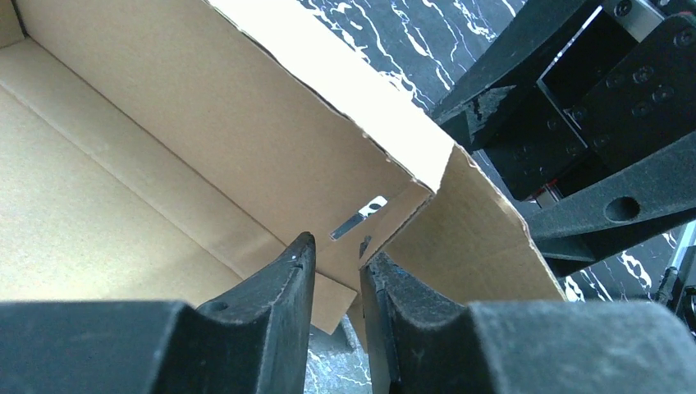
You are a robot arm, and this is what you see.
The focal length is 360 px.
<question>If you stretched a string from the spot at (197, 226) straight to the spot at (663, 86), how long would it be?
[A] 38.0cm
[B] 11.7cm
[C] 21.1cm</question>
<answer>C</answer>
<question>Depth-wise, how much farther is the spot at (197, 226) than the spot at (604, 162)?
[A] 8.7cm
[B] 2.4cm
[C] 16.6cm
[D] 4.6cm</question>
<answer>D</answer>
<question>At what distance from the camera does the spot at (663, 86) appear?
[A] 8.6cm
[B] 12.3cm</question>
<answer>B</answer>
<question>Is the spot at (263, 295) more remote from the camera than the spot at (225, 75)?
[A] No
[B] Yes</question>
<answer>A</answer>
